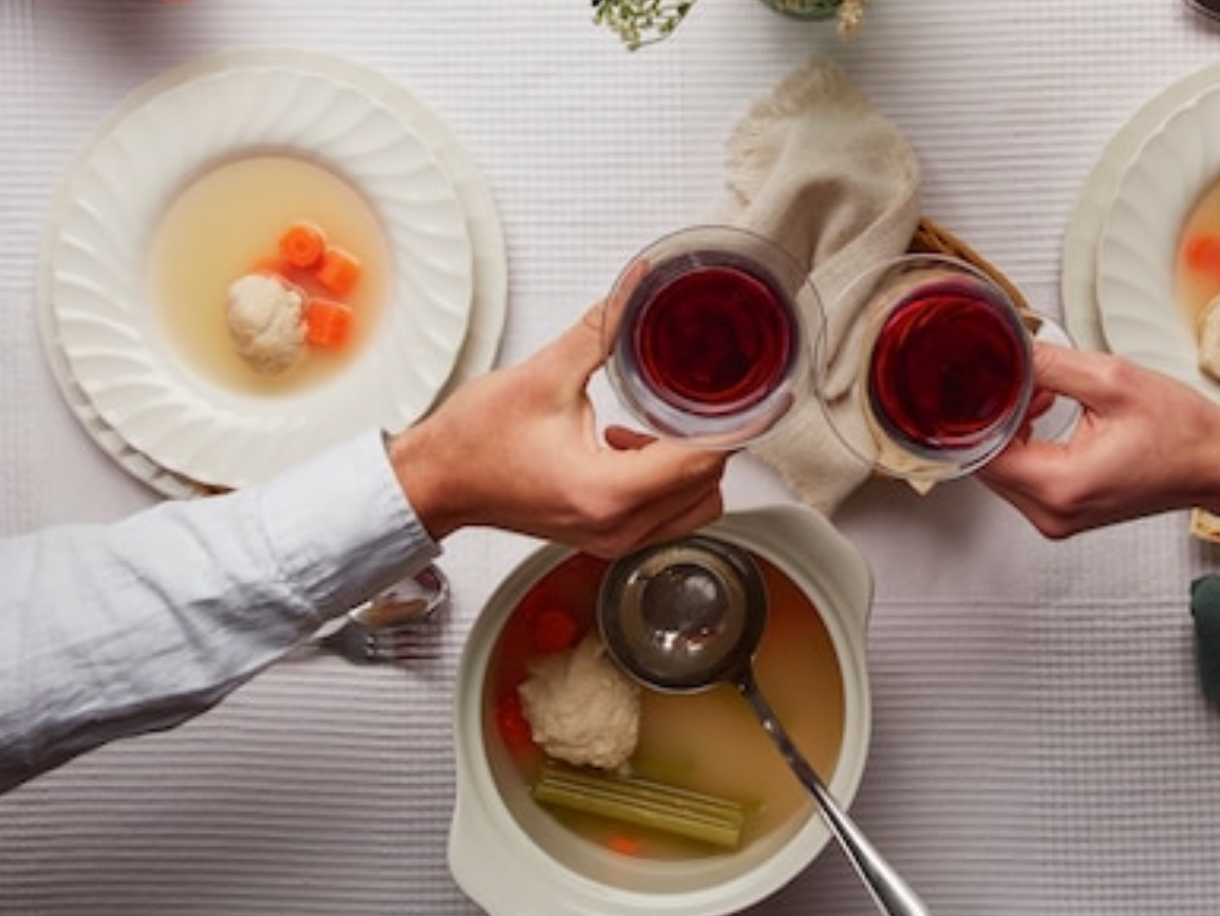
1. 0.5m: is the wine glass at (936, 369) farther than that from the camera? Answer yes or no.
Yes.
2. depth of the white ceramic plate at (131, 213)
~1.30m.
3. Tell me the distance from the viewpoint to the surface at (90, 394).
~1.30m.
